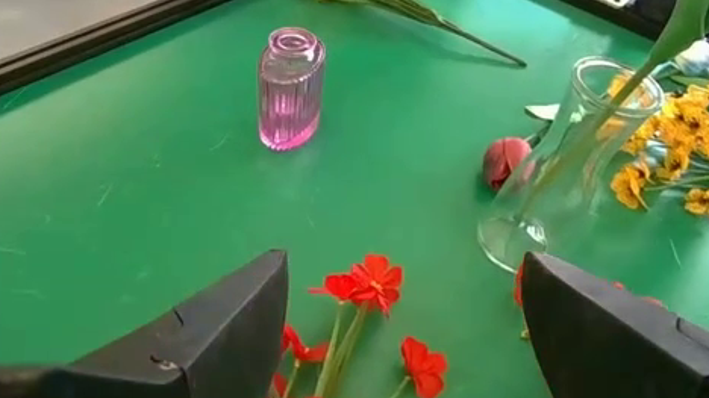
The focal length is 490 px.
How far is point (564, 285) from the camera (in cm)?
8.7
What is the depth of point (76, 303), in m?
0.295
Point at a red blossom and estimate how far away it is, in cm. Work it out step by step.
Position in the image: (426, 365)
Edges: (415, 339), (439, 393)
Size in pixels = √((439 - 415)² + (393 - 339)²) = 59 px
Actual size ≈ 3.2 cm
Depth = focal length × actual size / size in pixels = 490 × 3.2 / 59 = 26.6 cm
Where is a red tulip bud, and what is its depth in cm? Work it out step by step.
Position in the image: (508, 152)
Edges: (485, 177), (520, 137)
Size in pixels = √((520 - 485)² + (177 - 137)²) = 53 px
Actual size ≈ 4.1 cm
Depth = focal length × actual size / size in pixels = 490 × 4.1 / 53 = 37.9 cm
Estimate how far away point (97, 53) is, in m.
0.455
